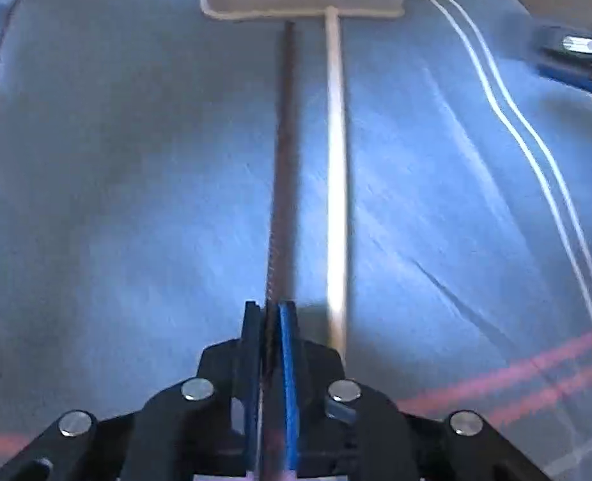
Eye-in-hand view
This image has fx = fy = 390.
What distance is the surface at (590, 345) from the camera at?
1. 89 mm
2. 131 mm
2.
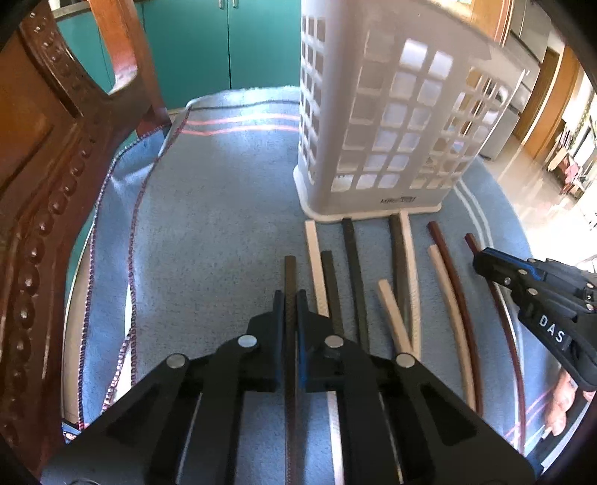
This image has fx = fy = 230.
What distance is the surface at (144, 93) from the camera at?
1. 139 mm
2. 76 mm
1.
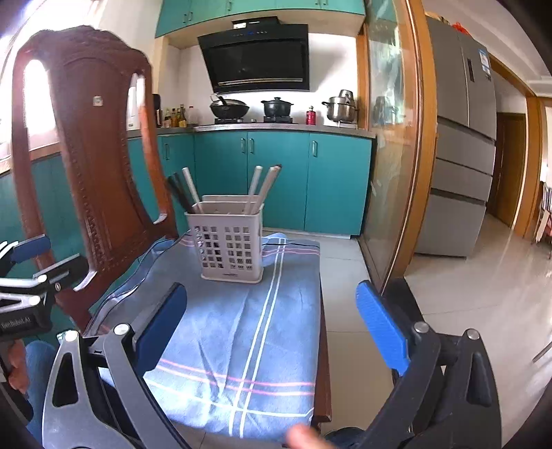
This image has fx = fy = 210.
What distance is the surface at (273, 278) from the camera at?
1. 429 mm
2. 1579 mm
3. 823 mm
1.
